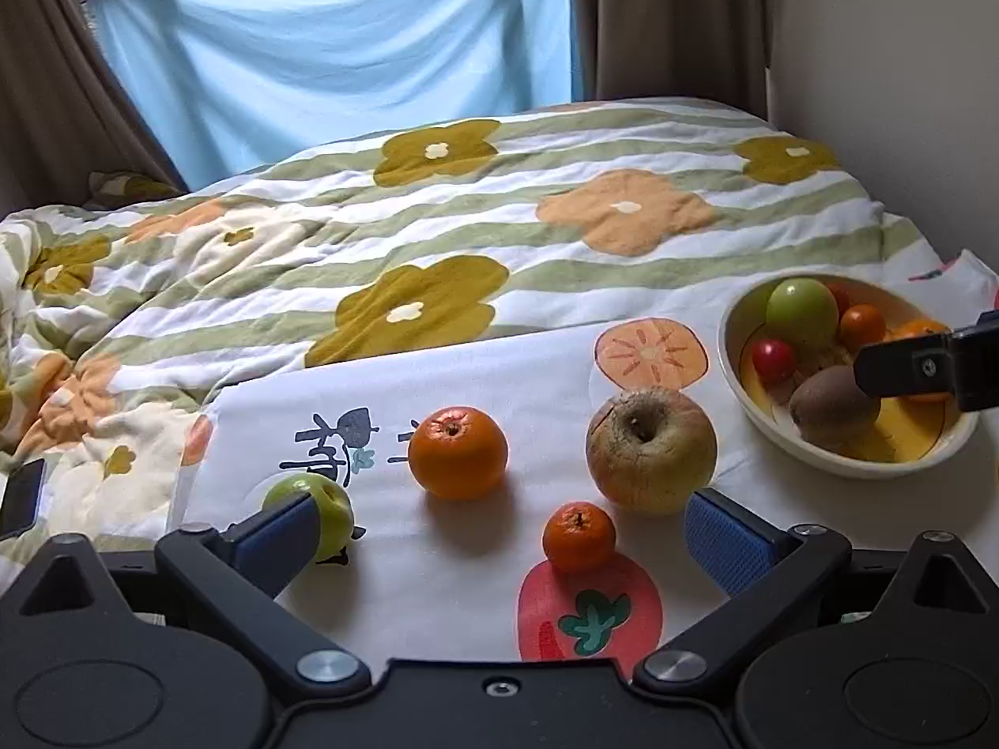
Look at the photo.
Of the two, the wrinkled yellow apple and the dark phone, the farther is the dark phone.
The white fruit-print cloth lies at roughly 316 millimetres from the camera.
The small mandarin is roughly 40 millimetres across.
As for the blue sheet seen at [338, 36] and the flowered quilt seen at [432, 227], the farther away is the blue sheet.
